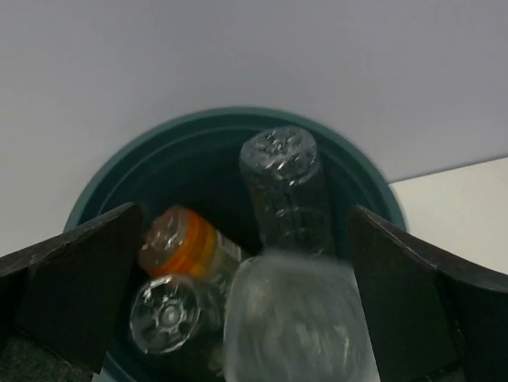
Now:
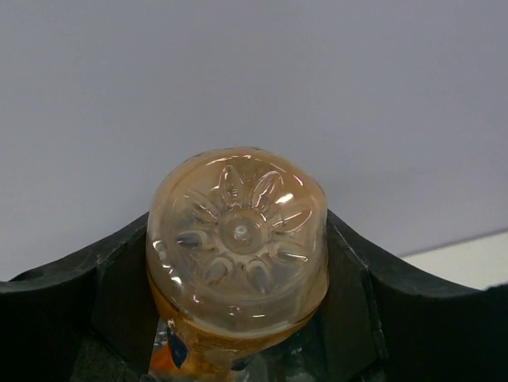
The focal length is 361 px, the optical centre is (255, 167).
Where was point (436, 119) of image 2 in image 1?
[459, 27]
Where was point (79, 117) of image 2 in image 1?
[84, 5]
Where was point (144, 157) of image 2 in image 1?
[154, 57]
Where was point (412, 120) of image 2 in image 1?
[434, 27]
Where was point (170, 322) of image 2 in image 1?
on the gripper
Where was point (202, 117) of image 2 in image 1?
[216, 12]
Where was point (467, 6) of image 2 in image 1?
out of view
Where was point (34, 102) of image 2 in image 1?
out of view
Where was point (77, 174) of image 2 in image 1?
[83, 75]
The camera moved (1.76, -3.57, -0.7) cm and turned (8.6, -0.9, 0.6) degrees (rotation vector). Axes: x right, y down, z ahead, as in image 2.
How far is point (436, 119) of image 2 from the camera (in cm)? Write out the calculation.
Match in image 1: (459, 27)
Lens distortion: small
Corrected for the turn = (459, 27) rotated by (-8.6, 0.9, -0.6) degrees = (456, 83)
Parallax in y = 83 - 119 = -36 px
Pixels from centre = 83 - 167 = -84 px
Depth = (focal length · move down - pixels from centre · move ahead) / parallax = (361 · (-3.57) - (-84) · (-0.7)) / (-36) = (-1288.77 - 58.8) / (-36) = -1347.57 / (-36) = 37.4 cm
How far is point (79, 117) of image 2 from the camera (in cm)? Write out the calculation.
Match in image 1: (84, 5)
Lens distortion: small
Corrected for the turn = (84, 5) rotated by (-8.6, 0.9, -0.6) degrees = (98, 69)
Parallax in y = 69 - 117 = -48 px
Pixels from centre = 69 - 167 = -98 px
Depth = (focal length · move down - pixels from centre · move ahead) / parallax = (361 · (-3.57) - (-98) · (-0.7)) / (-48) = (-1288.77 - 68.6) / (-48) = -1357.37 / (-48) = 28.3 cm
